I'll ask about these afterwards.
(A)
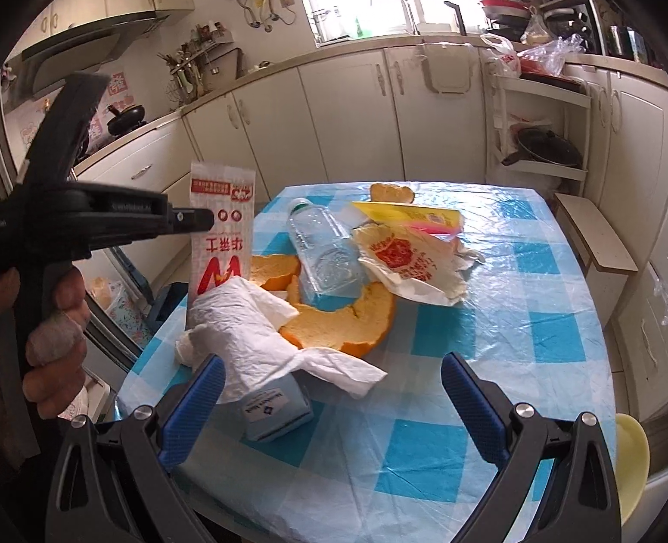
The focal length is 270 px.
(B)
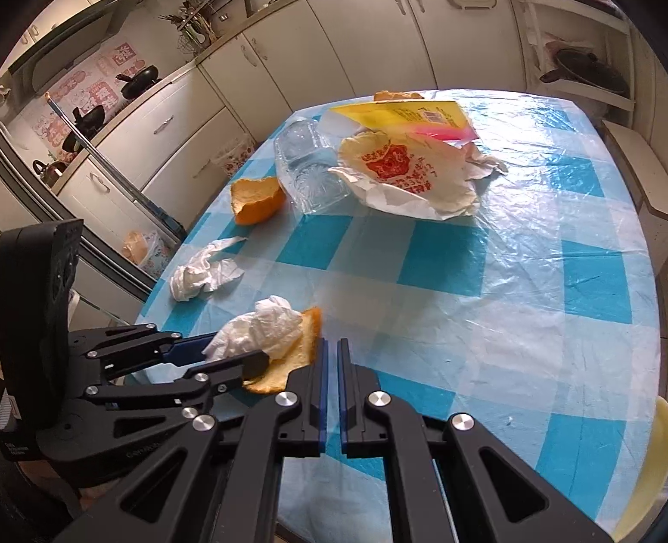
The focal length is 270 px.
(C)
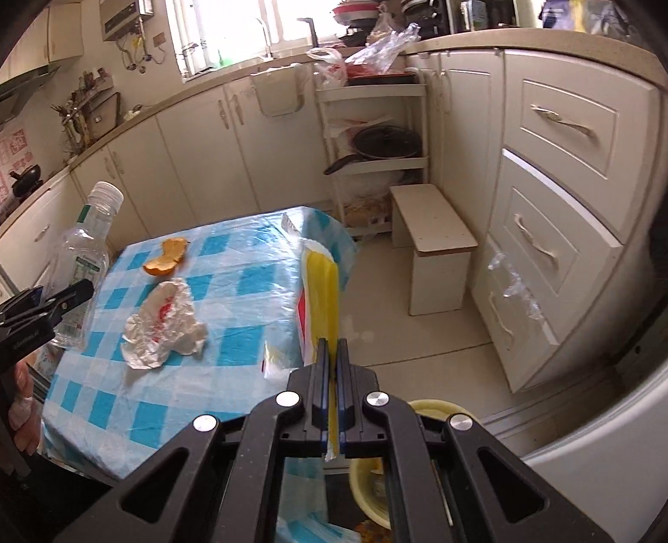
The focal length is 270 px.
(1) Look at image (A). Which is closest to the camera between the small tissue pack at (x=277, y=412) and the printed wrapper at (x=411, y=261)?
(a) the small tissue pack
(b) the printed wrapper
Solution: (a)
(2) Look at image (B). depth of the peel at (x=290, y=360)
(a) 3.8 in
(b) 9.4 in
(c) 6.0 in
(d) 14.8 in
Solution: (c)
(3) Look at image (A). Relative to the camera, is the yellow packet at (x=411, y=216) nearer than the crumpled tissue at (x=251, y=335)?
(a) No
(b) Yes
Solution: (a)
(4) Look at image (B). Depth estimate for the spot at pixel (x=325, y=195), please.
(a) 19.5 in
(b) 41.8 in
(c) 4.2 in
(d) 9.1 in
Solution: (d)
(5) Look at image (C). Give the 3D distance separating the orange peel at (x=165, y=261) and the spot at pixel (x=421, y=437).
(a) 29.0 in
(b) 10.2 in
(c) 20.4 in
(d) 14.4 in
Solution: (c)
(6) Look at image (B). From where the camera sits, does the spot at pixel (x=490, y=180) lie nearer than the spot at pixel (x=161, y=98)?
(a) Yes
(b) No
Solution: (a)
